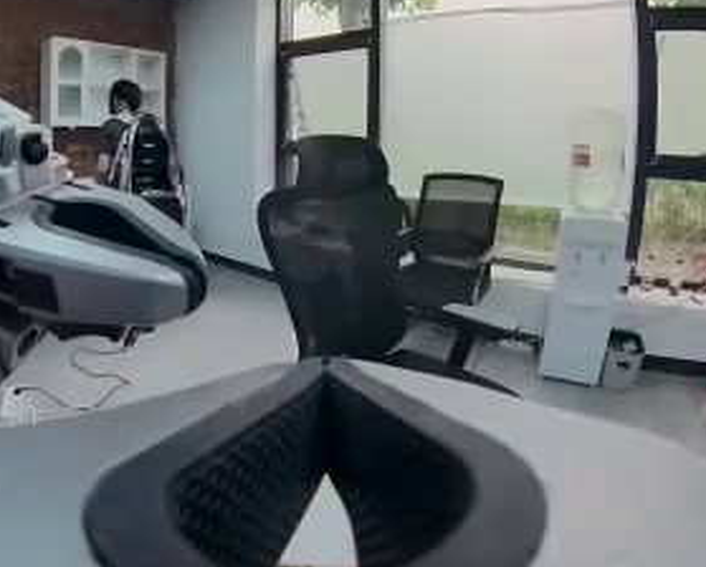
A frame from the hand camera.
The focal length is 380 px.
Input: Report the depth value at the surface at (x=360, y=115). Report lengths in metres. Answer in JSON.
Output: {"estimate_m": 2.67}
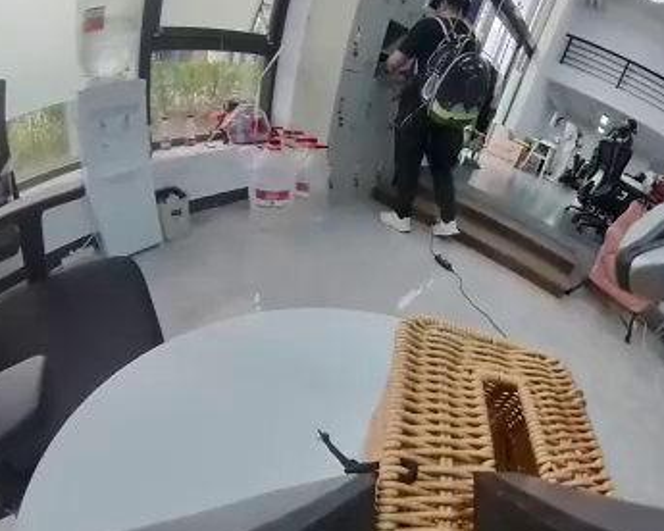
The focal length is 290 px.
Input: Report the depth value at the surface at (x=457, y=295). Report lengths in metres. Answer in JSON.
Output: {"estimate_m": 1.59}
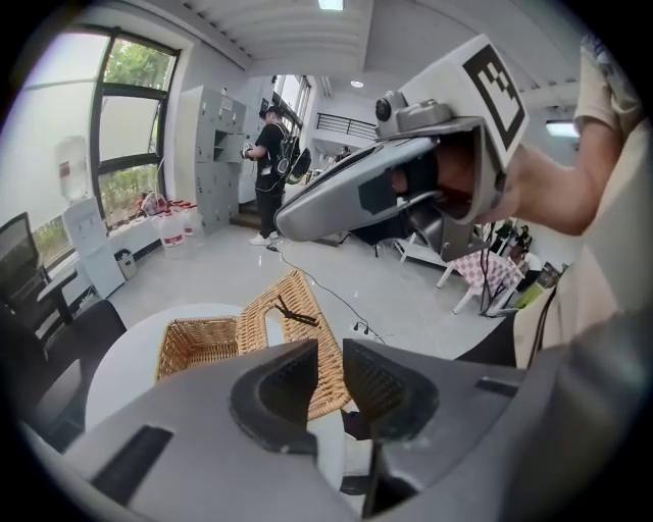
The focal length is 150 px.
Input: Report the depth value at the surface at (x=203, y=253). Report lengths in metres. Answer in JSON.
Output: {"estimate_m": 1.52}
